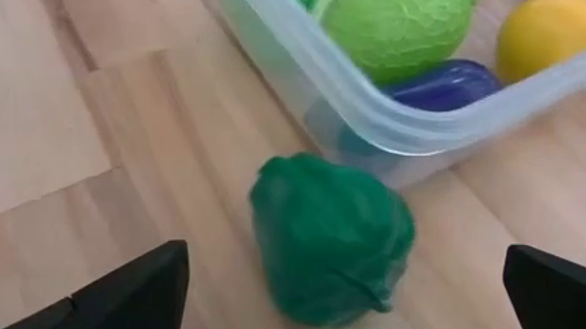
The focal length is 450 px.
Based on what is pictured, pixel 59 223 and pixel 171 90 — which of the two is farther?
pixel 171 90

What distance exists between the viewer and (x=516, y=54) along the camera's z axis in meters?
0.190

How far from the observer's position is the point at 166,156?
179mm

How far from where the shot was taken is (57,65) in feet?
0.656

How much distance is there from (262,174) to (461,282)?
0.083m

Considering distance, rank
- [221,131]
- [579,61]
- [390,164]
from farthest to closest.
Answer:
[221,131] > [390,164] > [579,61]

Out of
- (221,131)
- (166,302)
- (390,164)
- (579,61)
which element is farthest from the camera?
(221,131)

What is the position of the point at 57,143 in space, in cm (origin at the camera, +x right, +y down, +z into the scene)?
(-9.3, -0.8, 17.8)

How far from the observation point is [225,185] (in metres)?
0.174

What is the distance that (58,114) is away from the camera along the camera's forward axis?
0.608 ft

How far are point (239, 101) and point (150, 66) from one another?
0.144 ft

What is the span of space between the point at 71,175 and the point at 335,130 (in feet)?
0.333

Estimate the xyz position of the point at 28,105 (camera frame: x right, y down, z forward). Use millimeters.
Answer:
(-109, -24, 187)

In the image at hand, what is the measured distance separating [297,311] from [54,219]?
9.5cm

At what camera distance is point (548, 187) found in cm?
18.6

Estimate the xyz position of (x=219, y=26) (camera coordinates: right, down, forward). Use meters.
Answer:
(-0.035, -0.067, 0.222)

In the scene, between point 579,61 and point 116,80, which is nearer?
point 579,61

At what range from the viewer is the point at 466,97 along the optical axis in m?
0.165

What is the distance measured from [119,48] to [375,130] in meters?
0.144

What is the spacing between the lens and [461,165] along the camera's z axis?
0.617ft

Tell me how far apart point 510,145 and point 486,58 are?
0.053 meters

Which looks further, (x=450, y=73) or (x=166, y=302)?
(x=450, y=73)

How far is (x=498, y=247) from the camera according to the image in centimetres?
16.9
